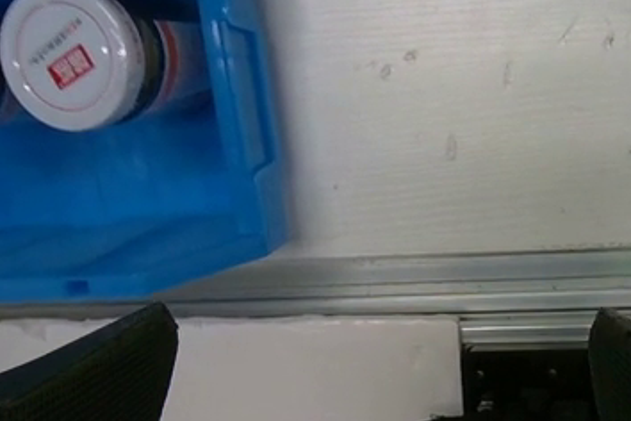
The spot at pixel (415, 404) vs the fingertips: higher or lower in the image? Lower
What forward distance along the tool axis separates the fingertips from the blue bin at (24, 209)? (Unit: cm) Approx. 20.4 cm
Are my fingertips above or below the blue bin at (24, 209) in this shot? Below
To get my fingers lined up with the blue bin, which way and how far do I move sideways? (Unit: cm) Left by 23.3 cm
